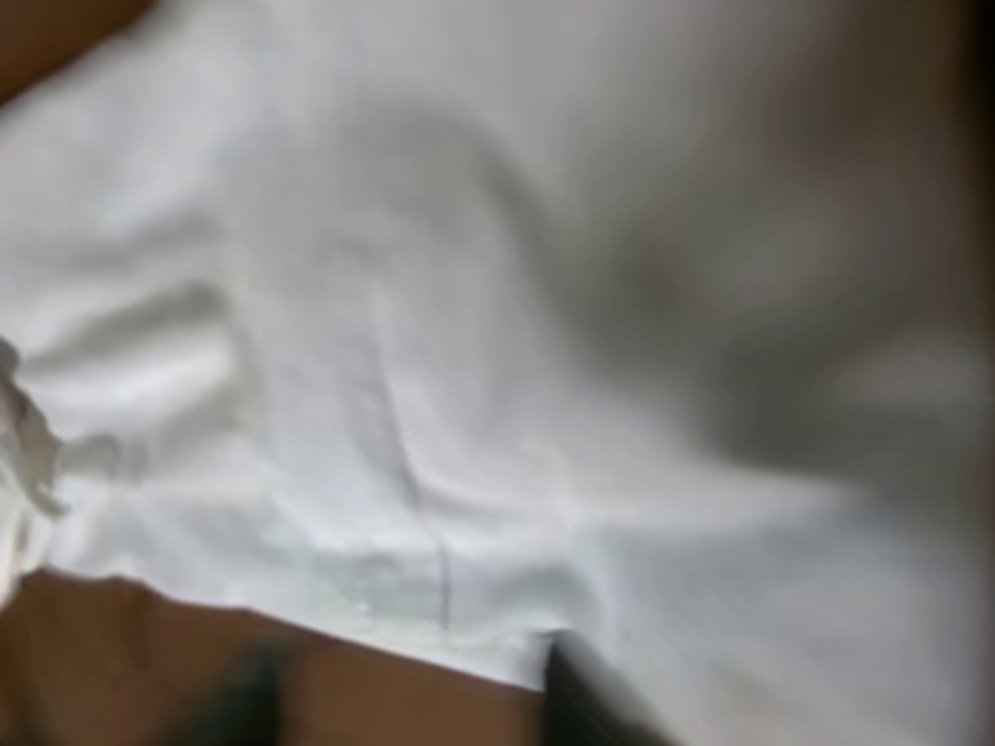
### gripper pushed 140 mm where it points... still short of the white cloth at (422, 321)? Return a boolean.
false

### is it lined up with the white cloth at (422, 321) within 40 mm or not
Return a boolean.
true

